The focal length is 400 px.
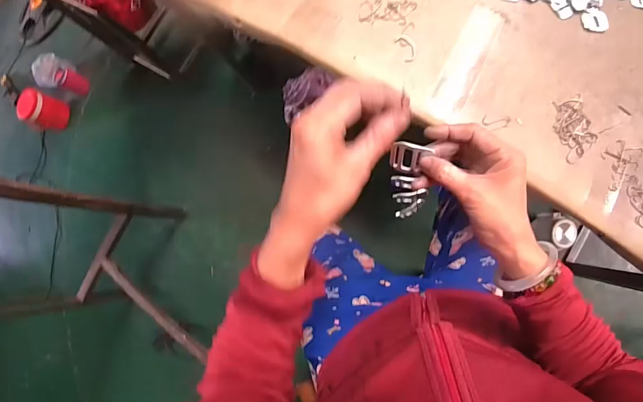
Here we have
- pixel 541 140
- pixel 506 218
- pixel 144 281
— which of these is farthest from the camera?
pixel 144 281

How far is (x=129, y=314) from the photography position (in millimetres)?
1306

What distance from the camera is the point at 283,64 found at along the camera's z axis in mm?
1254

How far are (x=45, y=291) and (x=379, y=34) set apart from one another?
175.4cm

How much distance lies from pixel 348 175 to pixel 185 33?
4.622 ft

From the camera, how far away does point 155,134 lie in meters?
1.43

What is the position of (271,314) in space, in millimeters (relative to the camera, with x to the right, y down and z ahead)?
(-43, 99, 339)

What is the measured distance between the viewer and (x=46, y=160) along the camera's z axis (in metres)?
1.49

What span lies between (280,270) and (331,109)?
0.13m

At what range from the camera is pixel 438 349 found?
0.997 ft

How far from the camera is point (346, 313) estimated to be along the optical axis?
0.55 meters

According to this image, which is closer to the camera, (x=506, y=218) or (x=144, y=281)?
(x=506, y=218)

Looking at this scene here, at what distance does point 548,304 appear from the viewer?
0.981 feet

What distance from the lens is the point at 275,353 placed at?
0.35 meters

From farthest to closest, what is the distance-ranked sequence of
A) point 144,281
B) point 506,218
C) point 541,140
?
point 144,281
point 541,140
point 506,218

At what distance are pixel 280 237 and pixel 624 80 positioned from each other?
49.8cm

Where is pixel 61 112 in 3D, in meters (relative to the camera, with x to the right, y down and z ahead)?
(-1.136, -0.342, 1.443)

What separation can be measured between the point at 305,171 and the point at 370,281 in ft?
1.22

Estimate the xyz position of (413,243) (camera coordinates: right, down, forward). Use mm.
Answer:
(250, 118, 1077)

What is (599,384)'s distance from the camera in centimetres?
26.3

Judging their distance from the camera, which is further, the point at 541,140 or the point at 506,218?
the point at 541,140

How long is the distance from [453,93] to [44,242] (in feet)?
5.71
